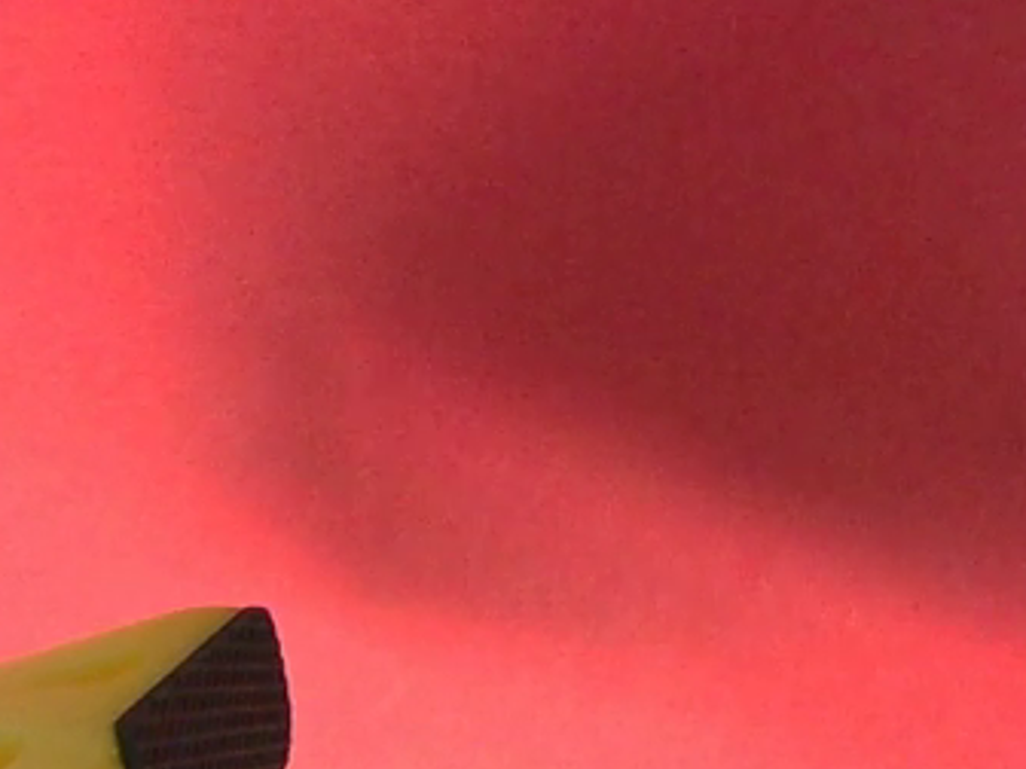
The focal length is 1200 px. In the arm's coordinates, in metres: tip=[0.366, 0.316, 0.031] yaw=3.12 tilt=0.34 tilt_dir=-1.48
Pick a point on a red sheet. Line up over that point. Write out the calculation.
Red sheet: pixel (697, 117)
Going straight down, the gripper lands at: (715, 567)
Error right in the picture ≈ -0.002 m
Error up in the picture ≈ 0.042 m
Picture right, in the arm's axes = (cos(yaw), sin(yaw)) = (cos(3.12), sin(3.12)) = (-1.000, 0.022)
Picture up, in the arm's axes = (-sin(yaw), cos(yaw)) = (-0.022, -1.000)
Move = error right · picture right + error up · picture up = -0.002 · (-1.000, 0.022) + 0.042 · (-0.022, -1.000) = (0.001, -0.042) m
New position = tip + move = (0.366, 0.316) + (0.001, -0.042) = (0.367, 0.274) m
Length of the move = √(0.001² + (-0.042)²) = 0.042 m
Lined up before the move (within 0.02 m)? 0.042 ≥ 0.02, so no
